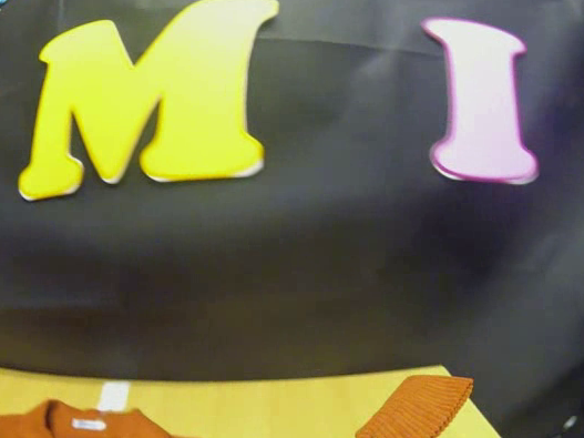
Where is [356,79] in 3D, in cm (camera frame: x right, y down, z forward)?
(7.2, -21.3, 43.2)

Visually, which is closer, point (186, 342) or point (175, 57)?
point (175, 57)

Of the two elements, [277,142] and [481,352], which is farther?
[481,352]

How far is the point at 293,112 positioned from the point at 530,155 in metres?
0.35

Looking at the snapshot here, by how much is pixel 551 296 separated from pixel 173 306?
23.58 inches

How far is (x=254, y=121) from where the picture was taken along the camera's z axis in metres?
0.43

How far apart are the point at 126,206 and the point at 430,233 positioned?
40.9 cm

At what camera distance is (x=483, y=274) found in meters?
0.48

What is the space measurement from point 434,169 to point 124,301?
471 mm

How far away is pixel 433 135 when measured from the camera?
44.2 centimetres

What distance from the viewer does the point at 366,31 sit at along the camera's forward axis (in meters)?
0.43

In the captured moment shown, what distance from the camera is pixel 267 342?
48.7cm

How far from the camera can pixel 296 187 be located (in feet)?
1.45

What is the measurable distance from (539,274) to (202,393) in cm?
58.8

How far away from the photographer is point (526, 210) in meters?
0.46

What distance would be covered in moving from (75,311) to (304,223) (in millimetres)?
371

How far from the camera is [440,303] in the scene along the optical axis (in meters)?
0.49

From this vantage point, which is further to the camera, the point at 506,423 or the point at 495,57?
the point at 506,423

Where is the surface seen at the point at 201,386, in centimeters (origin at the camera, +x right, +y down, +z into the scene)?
(-15.8, 28.7, 49.3)

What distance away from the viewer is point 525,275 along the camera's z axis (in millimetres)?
473

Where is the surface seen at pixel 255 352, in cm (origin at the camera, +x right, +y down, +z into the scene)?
(-6.1, 21.9, 49.2)
